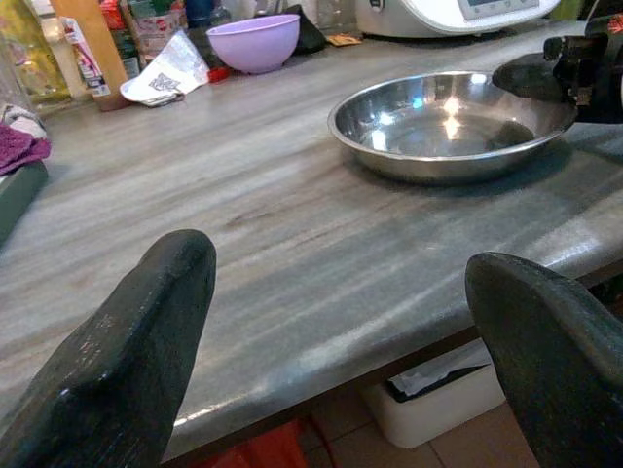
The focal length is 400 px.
Q1. Find the depth of pixel (x=296, y=400). Report lengths in meters. Answer in a sentence.
A1. It's 0.151m away.

Q2. What distance is pixel (x=370, y=372) from the camera at in meters? Tell me briefly.
A2. Close to 0.161m.

Q3. What's the z-distance of pixel (x=572, y=119) from the camera in meters? Tell me briefly.
A3. About 0.224m from the camera.

Q4. What distance is there between pixel (x=370, y=372) and pixel (x=369, y=383) in meters? Tell me briefly.
A4. Just about 0.007m.

Q5. Estimate depth: pixel (x=99, y=194). Report lengths in meters. Answer in a sentence.
A5. Its depth is about 0.304m.

Q6. Please compute the straight-line distance between pixel (x=572, y=119) and pixel (x=99, y=194). Report lengths in meters. Tell me briefly.
A6. About 0.330m apart.

Q7. Report the point-to-point distance between pixel (x=296, y=400) and pixel (x=238, y=107). Report lengths in meters. Answer in a sentence.
A7. I get 0.374m.

